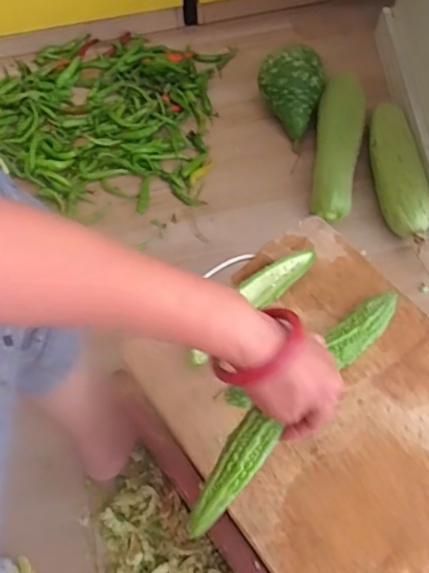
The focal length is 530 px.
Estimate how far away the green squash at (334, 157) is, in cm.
98.8
